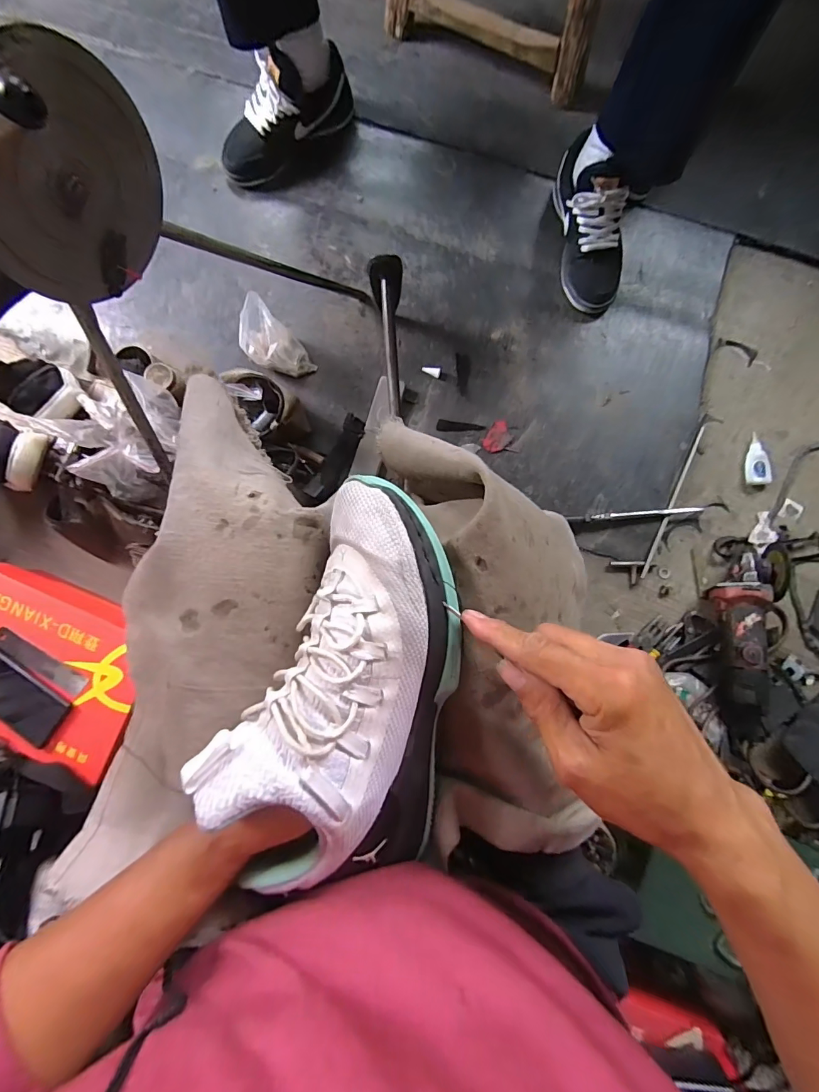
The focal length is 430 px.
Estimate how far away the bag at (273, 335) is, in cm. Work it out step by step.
Opposite edges: (245, 295), (315, 372)
True size ≈ 16.9 cm
Size in the image = sqrt((315 - 245)^2 + (372 - 295)^2) = 104 px
Depth = focal length * true size / size in the image = 430 * 16.9 / 104 = 69.9 cm
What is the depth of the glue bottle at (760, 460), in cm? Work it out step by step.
Opposite edges: (754, 434), (754, 487)
True size ≈ 8.9 cm
Size in the image = 487 - 434 = 53 px
Depth = focal length * true size / size in the image = 430 * 8.9 / 53 = 72.2 cm
